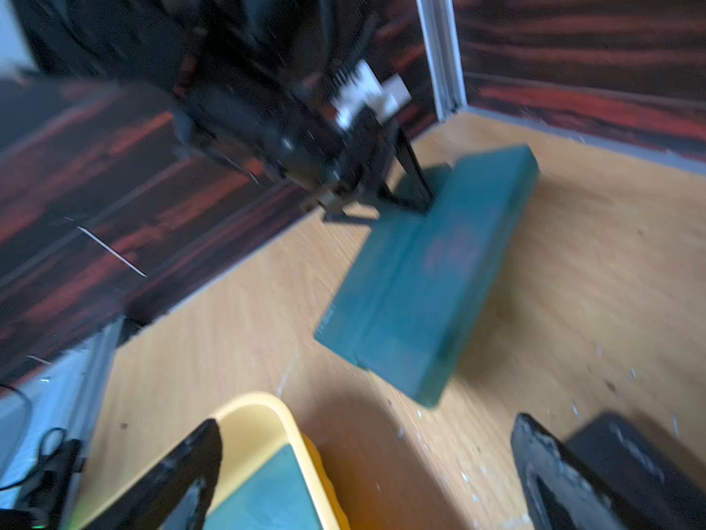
distance camera to point <438, 193> (inches):
10.5
spatial distance point <67, 43> to point <118, 488> (inches):
15.4
distance camera to point <118, 488> (inches):
12.9
point <171, 414> observed depth (inches):
14.3
Distance (point <414, 462>, point <171, 414>) (inches):
11.8
